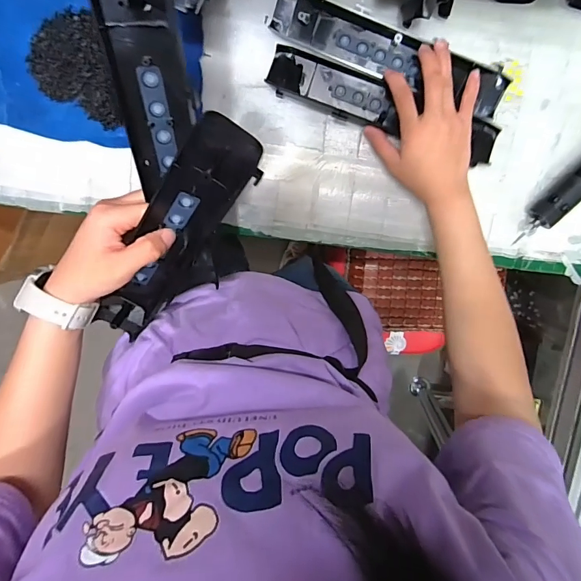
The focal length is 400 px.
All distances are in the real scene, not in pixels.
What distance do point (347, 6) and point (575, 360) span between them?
0.57 meters

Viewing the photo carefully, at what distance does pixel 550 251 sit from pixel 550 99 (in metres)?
0.19

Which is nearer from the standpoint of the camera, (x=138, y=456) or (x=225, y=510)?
(x=225, y=510)

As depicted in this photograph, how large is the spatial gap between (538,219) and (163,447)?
0.46m

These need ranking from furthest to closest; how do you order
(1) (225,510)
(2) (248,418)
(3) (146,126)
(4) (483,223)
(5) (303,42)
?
1. (4) (483,223)
2. (5) (303,42)
3. (3) (146,126)
4. (2) (248,418)
5. (1) (225,510)

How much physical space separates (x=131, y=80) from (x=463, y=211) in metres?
0.33

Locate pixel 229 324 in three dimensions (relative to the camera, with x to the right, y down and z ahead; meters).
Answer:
(-0.054, 0.028, 0.384)

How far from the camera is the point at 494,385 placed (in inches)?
14.48

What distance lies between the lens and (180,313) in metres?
0.42

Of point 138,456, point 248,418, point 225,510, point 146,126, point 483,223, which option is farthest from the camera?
point 483,223

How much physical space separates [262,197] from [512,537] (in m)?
0.40

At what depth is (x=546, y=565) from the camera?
214 millimetres

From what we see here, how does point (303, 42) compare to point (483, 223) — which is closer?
point (303, 42)

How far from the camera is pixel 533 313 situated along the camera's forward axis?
1047mm

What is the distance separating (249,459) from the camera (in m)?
0.24

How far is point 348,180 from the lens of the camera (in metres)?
0.48

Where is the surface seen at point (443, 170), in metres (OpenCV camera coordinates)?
(0.164, -0.129, 0.403)

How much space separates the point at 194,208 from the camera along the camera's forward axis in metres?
0.33

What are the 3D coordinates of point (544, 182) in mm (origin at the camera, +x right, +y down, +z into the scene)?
(315, -137, 459)

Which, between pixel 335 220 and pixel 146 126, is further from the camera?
pixel 335 220

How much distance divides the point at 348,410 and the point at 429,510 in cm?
8.3

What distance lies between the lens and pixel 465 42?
0.43 m

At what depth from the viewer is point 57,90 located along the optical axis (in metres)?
0.47
